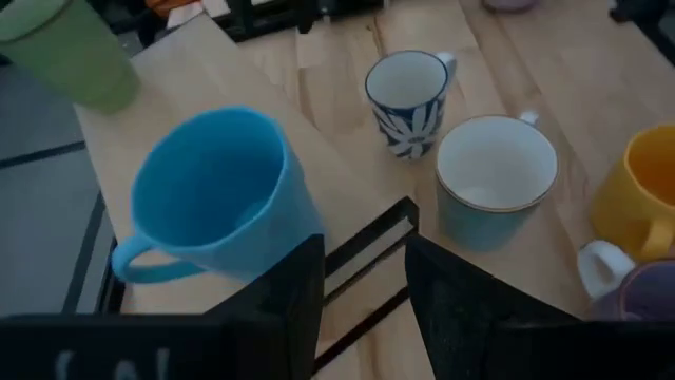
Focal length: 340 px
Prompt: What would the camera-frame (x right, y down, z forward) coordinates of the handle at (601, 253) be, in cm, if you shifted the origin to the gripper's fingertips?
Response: 19.0, 2.7, 14.8

